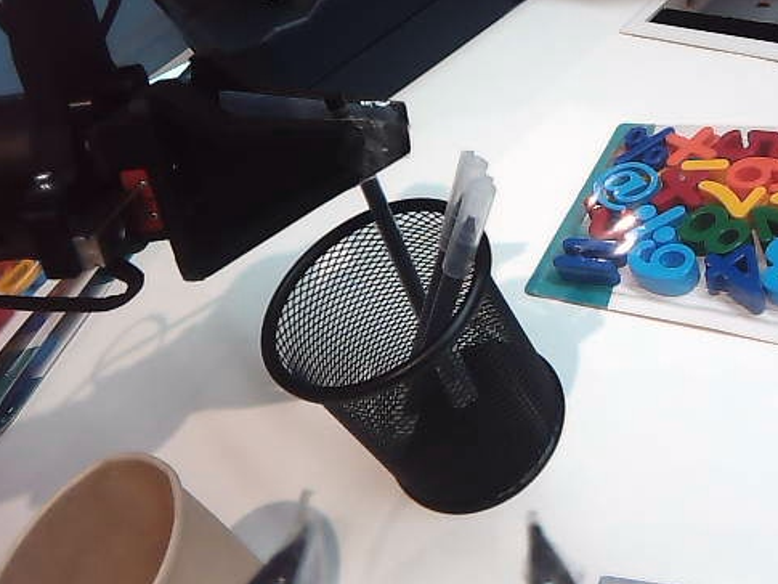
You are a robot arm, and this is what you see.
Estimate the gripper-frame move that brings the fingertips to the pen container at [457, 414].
It's 0.4 cm left, 10.4 cm down and 12.9 cm forward in the gripper's frame.
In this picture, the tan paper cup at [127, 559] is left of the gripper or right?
Looks like left.
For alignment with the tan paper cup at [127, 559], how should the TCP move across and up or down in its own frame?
In the gripper frame, pointing the fingers straight at the tan paper cup at [127, 559] calls for a shift of 12.8 cm left and 16.0 cm down.
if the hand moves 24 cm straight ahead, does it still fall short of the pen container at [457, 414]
No.
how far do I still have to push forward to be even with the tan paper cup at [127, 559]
Around 10.9 cm forward.
